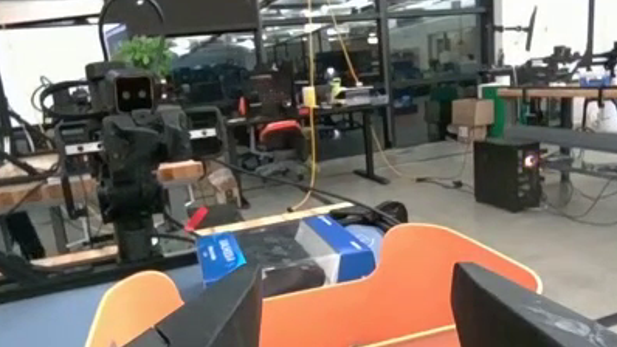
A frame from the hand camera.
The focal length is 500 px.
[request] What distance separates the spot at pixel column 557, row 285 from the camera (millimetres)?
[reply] 2286
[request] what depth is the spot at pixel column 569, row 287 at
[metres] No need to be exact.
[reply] 2.26
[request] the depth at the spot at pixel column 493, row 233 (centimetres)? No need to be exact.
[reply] 305
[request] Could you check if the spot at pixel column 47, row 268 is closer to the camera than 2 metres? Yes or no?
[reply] yes
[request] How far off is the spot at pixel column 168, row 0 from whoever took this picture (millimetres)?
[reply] 4409
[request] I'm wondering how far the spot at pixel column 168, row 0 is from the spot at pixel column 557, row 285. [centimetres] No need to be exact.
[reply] 375
